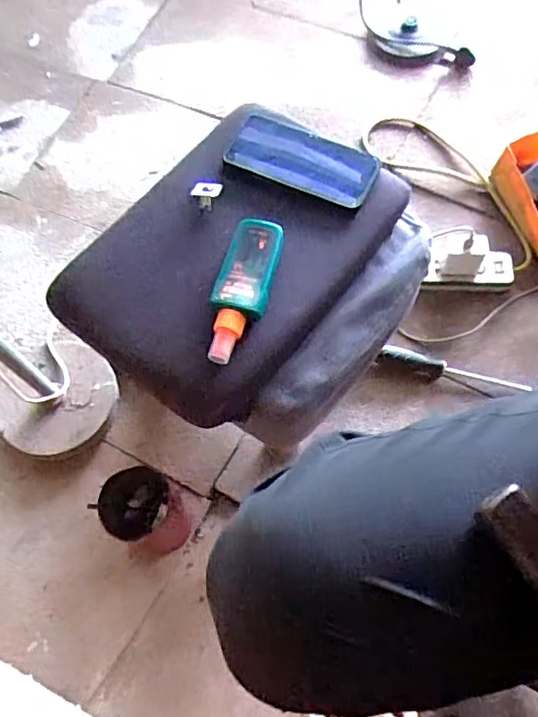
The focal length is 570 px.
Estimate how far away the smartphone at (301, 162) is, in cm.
62.7
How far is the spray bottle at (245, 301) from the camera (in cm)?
56.1
